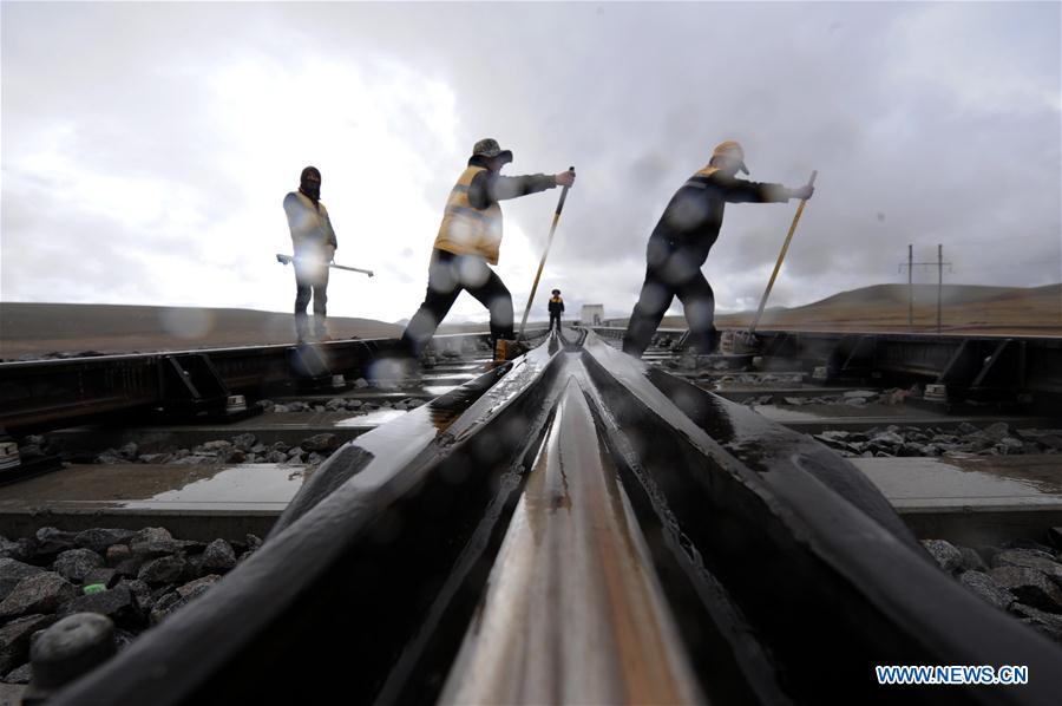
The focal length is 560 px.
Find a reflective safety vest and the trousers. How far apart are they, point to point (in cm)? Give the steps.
Reflective safety vest: at (470, 223), depth ≈ 382.3 cm
Trousers: at (664, 291), depth ≈ 463.4 cm
Difference in the image plane ≈ 155.5 cm
Depth difference = 463.4 - 382.3 = 81.1 cm
Distance = √(difference in the image plane² + depth difference²) = √(155.5² + 81.1²) = 175.4 cm
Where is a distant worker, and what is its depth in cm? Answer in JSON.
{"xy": [473, 244], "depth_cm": 384.7}
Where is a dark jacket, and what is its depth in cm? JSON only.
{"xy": [705, 213], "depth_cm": 442.7}
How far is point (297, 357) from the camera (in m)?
3.545
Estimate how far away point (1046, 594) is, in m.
1.494
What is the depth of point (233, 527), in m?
1.739
